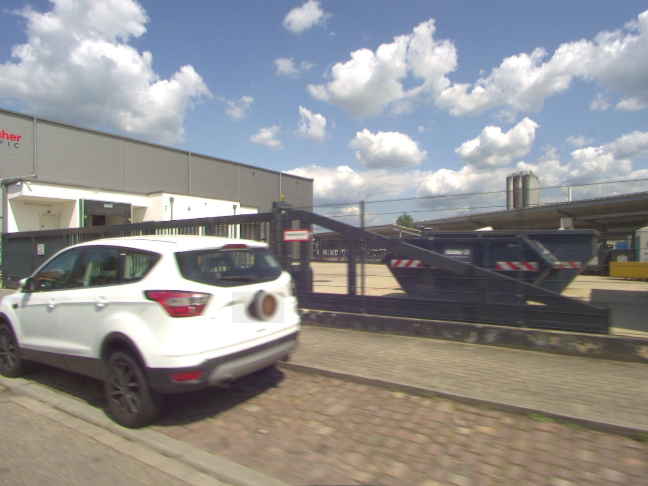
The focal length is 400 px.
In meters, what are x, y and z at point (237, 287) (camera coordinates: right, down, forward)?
(-0.79, 0.40, 3.68)

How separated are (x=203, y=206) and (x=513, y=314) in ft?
99.8

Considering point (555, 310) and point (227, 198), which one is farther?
point (227, 198)

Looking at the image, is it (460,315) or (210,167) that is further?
(210,167)

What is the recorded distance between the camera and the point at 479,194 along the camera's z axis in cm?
574

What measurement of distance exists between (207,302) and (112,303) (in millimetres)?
976

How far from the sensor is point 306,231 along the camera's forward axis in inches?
296

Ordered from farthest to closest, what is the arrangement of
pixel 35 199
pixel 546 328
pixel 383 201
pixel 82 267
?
pixel 35 199
pixel 383 201
pixel 546 328
pixel 82 267

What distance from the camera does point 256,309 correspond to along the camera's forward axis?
153 inches

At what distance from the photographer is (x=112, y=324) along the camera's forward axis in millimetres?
3706

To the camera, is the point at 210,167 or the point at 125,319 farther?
the point at 210,167

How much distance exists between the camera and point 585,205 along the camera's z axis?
2154cm

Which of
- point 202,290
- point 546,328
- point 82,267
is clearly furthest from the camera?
point 546,328

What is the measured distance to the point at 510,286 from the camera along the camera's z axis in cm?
568

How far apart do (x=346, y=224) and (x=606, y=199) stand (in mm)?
19678

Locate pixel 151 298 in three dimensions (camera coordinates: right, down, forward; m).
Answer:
(-1.48, 0.46, 3.48)

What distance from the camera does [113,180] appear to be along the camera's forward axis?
108ft

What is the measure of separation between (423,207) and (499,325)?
204 cm

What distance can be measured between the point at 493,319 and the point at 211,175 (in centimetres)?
3768

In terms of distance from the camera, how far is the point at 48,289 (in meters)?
4.59

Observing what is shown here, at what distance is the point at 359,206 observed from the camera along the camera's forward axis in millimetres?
6788

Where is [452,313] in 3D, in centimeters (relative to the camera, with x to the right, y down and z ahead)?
(203, 108, 619)

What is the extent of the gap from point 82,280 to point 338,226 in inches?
167
